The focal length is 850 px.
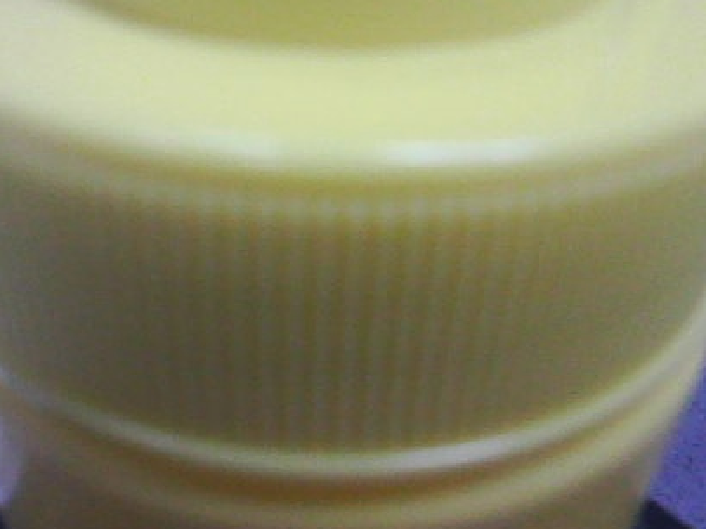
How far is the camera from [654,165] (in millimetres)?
100

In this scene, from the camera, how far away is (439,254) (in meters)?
0.044

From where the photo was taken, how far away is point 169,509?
4.6 centimetres

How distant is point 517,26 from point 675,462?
37.0 cm

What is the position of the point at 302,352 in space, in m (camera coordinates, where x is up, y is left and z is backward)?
(-0.005, 0.003, -0.043)

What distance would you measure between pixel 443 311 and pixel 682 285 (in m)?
0.135

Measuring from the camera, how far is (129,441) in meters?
0.047

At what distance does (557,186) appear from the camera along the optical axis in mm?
50

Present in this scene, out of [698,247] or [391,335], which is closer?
[391,335]

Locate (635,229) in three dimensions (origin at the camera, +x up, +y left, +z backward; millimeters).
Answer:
(4, -31, -97)

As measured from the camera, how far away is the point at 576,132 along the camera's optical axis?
0.184 feet

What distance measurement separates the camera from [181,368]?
0.144 feet

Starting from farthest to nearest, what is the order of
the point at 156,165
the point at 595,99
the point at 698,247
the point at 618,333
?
the point at 698,247 > the point at 618,333 > the point at 595,99 > the point at 156,165

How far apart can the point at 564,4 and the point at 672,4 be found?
0.206 feet

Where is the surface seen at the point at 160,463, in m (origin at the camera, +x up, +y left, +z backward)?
(-0.011, 0.011, -0.046)

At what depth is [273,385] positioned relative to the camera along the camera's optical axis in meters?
0.044

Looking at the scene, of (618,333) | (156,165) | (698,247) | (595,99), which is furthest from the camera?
(698,247)

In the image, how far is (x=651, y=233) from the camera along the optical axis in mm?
122

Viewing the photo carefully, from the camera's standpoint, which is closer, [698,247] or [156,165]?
[156,165]

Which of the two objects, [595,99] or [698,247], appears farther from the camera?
[698,247]

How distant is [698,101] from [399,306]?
103 mm

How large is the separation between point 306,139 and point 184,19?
0.015 m
